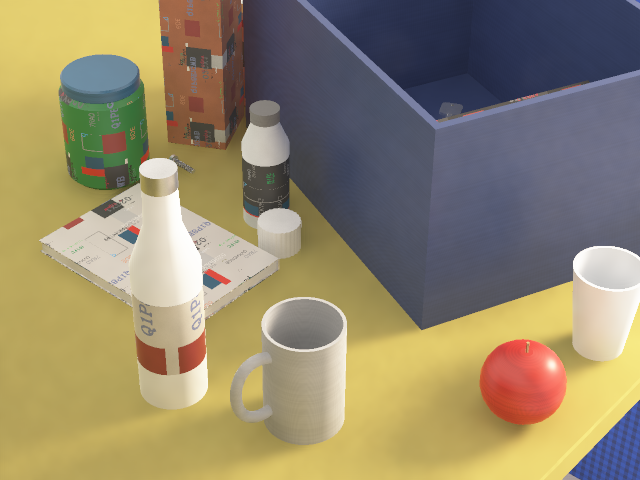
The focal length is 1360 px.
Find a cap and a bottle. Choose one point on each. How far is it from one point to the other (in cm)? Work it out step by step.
Cap: pixel (279, 232), depth ≈ 133.9 cm
Bottle: pixel (265, 163), depth ≈ 134.6 cm
Difference across the image ≈ 7.0 cm
Depth difference = 134.6 - 133.9 = 0.7 cm
Total distance = √(difference across the image² + depth difference²) = √(7.0² + 0.7²) = 7.0 cm
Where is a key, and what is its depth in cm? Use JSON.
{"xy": [450, 109], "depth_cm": 157.9}
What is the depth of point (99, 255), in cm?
133.4
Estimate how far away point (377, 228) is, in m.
1.298
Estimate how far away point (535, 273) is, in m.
1.300
